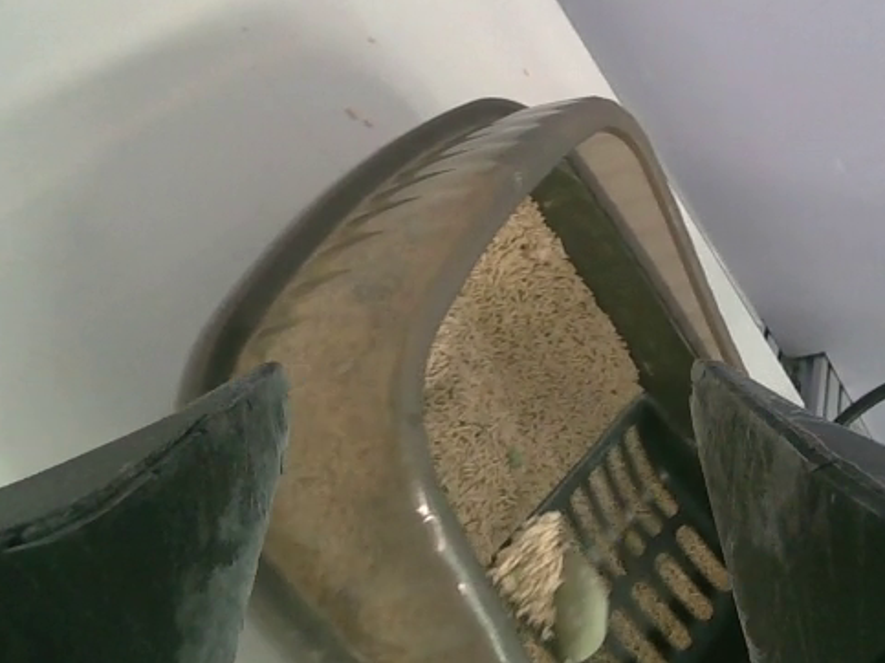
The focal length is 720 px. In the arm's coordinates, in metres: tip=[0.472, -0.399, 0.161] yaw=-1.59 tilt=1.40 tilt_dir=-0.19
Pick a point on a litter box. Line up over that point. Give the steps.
Litter box: at (356, 400)
Spot straight below the gripper: (391, 411)
Error right in the picture ≈ -0.005 m
Error up in the picture ≈ 0.003 m
Picture right, in the arm's axes = (cos(yaw), sin(yaw)) = (cos(-1.59), sin(-1.59)) = (-0.019, -1.000)
Picture up, in the arm's axes = (-sin(yaw), cos(yaw)) = (1.000, -0.019)
Move = error right × picture right + error up × picture up = -0.005 × (-0.019, -1.000) + 0.003 × (1.000, -0.019) = (0.003, 0.005) m
New position = tip + move = (0.472, -0.399) + (0.003, 0.005) = (0.475, -0.394) m
Distance to move = √(0.003² + 0.005²) = 0.006 m
Lined up before moving (within 0.02 m)? 0.006 < 0.02, so yes
